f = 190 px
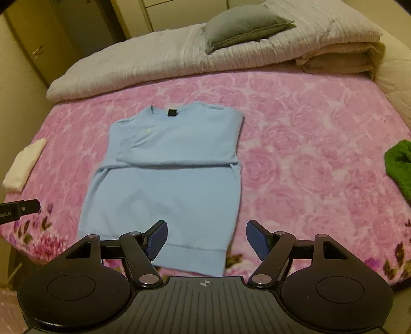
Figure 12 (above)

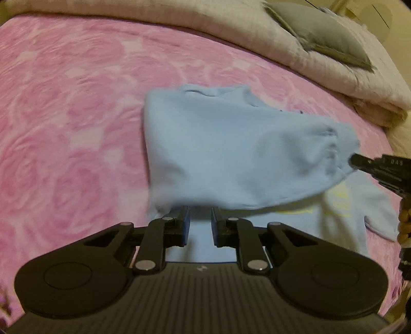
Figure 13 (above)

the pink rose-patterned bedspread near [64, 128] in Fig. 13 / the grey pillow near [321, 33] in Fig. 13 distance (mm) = 762
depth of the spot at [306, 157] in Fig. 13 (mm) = 240
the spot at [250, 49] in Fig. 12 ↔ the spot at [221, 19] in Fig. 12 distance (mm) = 243
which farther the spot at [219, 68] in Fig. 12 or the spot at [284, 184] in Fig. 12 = spot at [219, 68] in Fig. 12
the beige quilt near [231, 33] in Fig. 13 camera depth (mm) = 415
